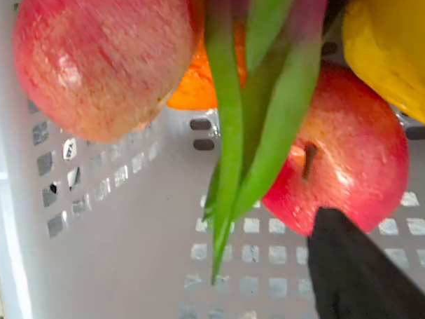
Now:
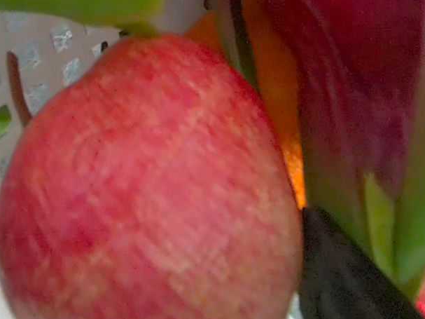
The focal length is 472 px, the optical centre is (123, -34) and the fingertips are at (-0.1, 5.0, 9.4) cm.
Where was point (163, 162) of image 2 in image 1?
out of view
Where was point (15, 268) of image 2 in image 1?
[27, 23]
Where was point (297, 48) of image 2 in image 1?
out of view
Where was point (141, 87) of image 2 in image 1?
out of view
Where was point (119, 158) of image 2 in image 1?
out of view
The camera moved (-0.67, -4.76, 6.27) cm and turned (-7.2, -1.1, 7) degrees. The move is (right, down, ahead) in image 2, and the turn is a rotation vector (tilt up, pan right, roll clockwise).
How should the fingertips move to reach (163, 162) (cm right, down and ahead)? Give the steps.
In image 1: out of view, so can't triangulate
Depth by eye ≈ 7.6 cm
Right of the camera ≈ 0.6 cm
Down from the camera ≈ 3.0 cm
From the fingertips = (right, down, depth) − fingertips = (0.6, 3.0, 7.6) − (-0.1, 5.0, 9.4) = (0.7, -2.0, -1.8) cm
Between the fingers? no
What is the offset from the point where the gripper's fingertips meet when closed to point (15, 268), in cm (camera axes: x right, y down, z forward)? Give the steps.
In image 1: (27, 23)
Lens distortion: small
Without the rotation = (27, 23) rotated by (7.2, 1.1, -7) degrees = (41, -26)
Parallax in y = -26 − 268 = -294 px
Pixels from centre = -26 − (-34) = 8 px
Depth = (focal length × move down − pixels from centre × move ahead) / parallax = (472 × (-4.76) − 8 × 6.27) / (-294) = (-2246.72 − 50.16) / (-294) = -2296.88 / (-294) = 7.8 cm
Right of the camera ≈ -1.8 cm
Down from the camera ≈ 4.7 cm
From the fingertips = (right, down, depth) − fingertips = (-1.8, 4.7, 7.8) − (-0.1, 5.0, 9.4) = (-1.7, -0.3, -1.6) cm
Between the fingers? maybe
